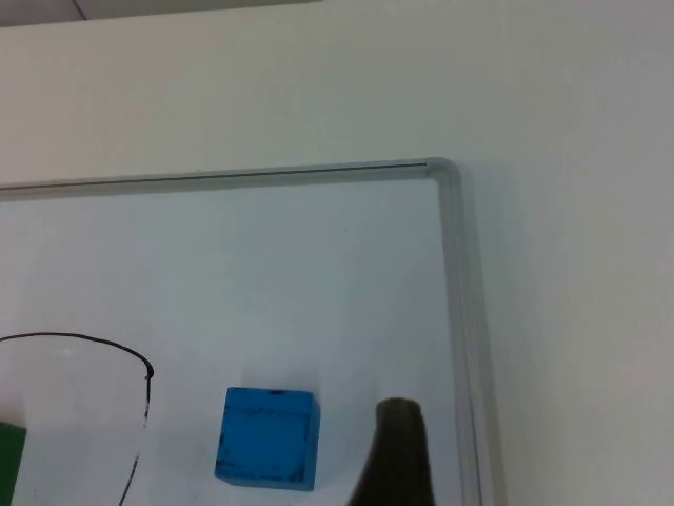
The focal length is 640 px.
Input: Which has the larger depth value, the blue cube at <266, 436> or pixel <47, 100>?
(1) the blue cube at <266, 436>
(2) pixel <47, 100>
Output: (2)
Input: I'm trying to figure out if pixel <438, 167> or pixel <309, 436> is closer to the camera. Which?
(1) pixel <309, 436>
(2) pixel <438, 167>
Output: (1)
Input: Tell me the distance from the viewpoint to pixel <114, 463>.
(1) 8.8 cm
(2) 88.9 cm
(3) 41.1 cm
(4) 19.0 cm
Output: (3)
